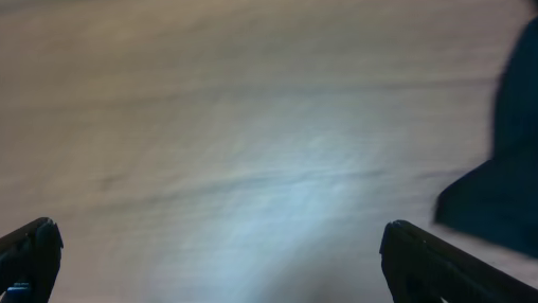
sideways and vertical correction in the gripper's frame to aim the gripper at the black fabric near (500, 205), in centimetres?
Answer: right 22.6 and down 11.1
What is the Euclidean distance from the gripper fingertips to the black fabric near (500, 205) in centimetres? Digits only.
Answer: 29.3
